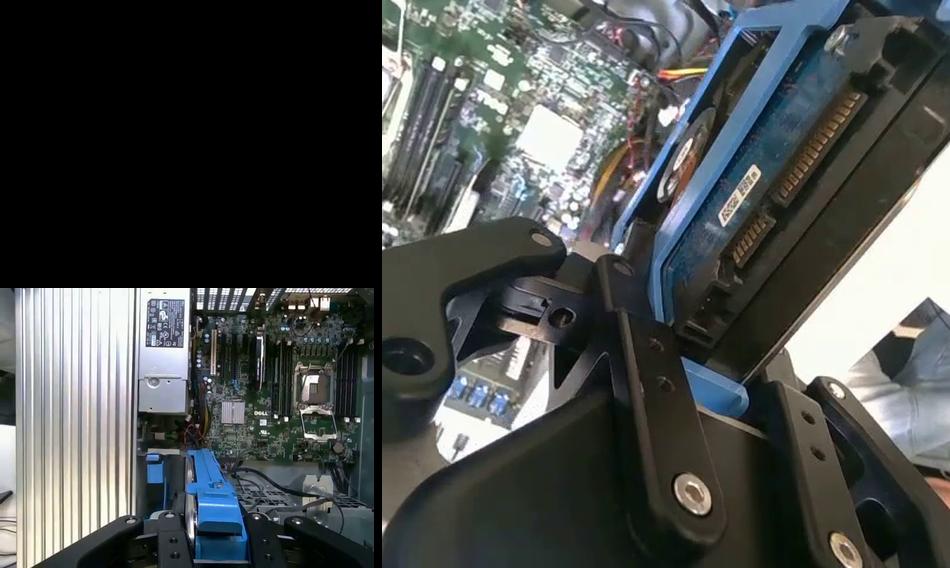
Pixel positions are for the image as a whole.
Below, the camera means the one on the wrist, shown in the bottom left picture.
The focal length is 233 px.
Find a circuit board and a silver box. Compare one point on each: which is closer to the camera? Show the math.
Circuit board: at (274, 393), depth: about 44.6 cm
Silver box: at (164, 352), depth: about 30.8 cm
Comparison: 30.8 < 44.6
Closer to the camera: silver box
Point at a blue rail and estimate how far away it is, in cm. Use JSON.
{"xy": [213, 504], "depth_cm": 9.8}
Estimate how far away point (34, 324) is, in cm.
48.5
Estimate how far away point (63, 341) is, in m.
0.48
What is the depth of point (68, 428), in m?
0.49
